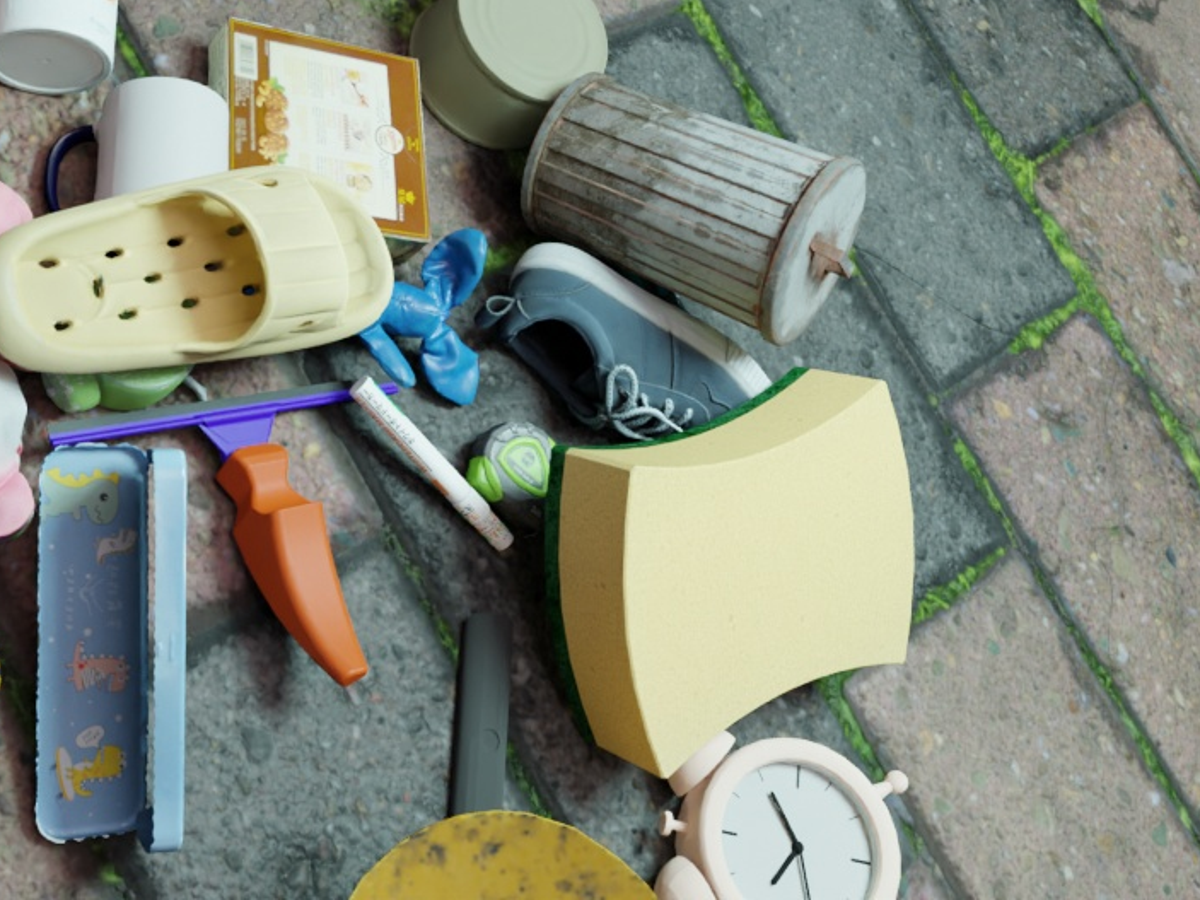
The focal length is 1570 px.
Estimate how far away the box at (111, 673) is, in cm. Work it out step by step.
Edge pixels: (114, 444), (114, 836)
Physical size across the view ~ 20.5 cm
Size in the image = 836 - 444 = 392 px
Depth = focal length * physical size / size in the image = 1570 * 20.5 / 392 = 82.1 cm
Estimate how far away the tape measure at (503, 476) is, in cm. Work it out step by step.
Edge pixels: (528, 422), (528, 530)
Physical size across the view ~ 7.1 cm
Size in the image = 530 - 422 = 108 px
Depth = focal length * physical size / size in the image = 1570 * 7.1 / 108 = 103.2 cm
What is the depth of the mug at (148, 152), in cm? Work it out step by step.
Edge pixels: (46, 163), (230, 121)
Physical size across the view ~ 11.6 cm
Size in the image = sqrt((230 - 46)**2 + (163 - 121)**2) = 189 px
Depth = focal length * physical size / size in the image = 1570 * 11.6 / 189 = 96.4 cm
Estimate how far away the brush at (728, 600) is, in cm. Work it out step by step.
Edge pixels: (885, 384), (600, 746)
Physical size across the view ~ 29.4 cm
Size in the image = sqrt((885 - 600)**2 + (746 - 384)**2) = 461 px
Depth = focal length * physical size / size in the image = 1570 * 29.4 / 461 = 100.1 cm
